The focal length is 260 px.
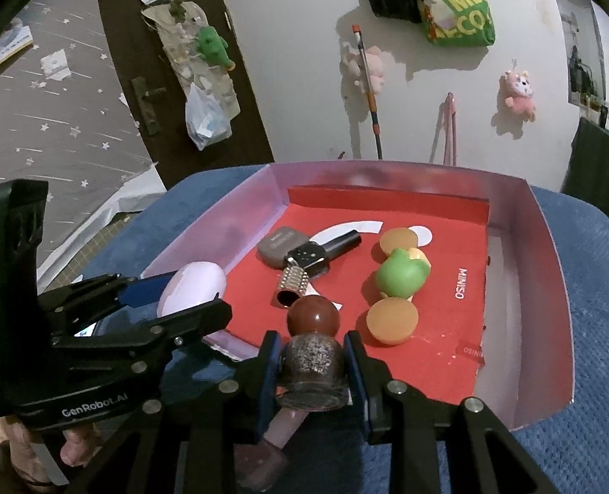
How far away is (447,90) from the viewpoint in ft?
3.144

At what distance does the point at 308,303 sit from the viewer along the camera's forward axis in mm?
122

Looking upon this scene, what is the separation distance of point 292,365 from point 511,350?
0.167 meters

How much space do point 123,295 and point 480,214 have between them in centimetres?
33.0

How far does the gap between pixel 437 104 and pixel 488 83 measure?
12.24 inches

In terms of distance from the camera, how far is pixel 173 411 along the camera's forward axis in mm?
62

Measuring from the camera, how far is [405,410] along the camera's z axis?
0.197 ft

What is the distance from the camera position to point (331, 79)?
116.6 centimetres

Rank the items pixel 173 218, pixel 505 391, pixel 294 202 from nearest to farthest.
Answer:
pixel 505 391 → pixel 294 202 → pixel 173 218

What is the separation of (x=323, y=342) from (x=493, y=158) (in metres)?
1.467

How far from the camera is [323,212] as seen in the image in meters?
0.332

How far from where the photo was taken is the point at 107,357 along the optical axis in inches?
3.42

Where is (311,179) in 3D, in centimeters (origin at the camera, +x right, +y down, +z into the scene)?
(0.9, -8.7, 32.6)

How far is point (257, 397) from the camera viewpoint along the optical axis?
0.070 metres

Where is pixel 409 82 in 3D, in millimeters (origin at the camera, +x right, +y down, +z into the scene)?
(499, -824, 1018)

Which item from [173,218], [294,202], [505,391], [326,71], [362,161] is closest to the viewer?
[505,391]

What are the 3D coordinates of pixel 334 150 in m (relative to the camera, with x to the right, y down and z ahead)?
(0.175, -0.572, 1.457)

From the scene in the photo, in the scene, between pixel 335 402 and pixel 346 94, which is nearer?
pixel 335 402

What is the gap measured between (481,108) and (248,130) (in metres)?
1.259

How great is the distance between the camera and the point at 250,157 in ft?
4.652

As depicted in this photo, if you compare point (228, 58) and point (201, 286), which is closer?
point (201, 286)

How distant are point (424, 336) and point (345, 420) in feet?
0.275

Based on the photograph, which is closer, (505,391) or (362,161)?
(505,391)
